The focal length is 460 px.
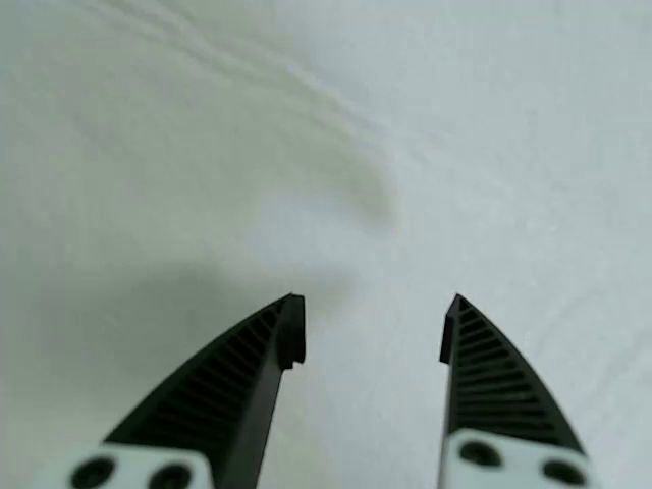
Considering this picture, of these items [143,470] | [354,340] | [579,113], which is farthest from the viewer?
[354,340]

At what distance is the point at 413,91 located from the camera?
0.14m

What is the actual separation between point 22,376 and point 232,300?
0.09 metres

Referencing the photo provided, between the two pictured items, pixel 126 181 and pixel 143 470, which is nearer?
pixel 143 470

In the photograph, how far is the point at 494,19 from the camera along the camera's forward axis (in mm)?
132

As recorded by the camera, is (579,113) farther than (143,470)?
Yes

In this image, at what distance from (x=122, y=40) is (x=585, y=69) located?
0.14 m

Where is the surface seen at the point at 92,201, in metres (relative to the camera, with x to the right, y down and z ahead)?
(-0.079, -0.015, 0.157)

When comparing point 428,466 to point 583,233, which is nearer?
point 583,233

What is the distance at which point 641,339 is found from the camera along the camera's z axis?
0.15 metres

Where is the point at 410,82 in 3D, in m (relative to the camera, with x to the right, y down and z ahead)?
(0.025, -0.049, 0.139)

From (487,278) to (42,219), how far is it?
0.502ft

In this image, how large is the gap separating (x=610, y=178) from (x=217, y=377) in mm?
128

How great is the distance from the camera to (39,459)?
0.614 feet

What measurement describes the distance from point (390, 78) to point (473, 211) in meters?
0.05

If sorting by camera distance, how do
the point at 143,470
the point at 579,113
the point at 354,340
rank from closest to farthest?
the point at 143,470 < the point at 579,113 < the point at 354,340

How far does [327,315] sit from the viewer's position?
0.16m

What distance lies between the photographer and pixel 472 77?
0.14 metres

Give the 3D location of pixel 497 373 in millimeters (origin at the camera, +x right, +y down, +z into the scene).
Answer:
(36, 27, 97)

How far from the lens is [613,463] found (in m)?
0.17

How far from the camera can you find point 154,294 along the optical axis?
0.16m

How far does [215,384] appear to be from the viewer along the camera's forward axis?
0.09m
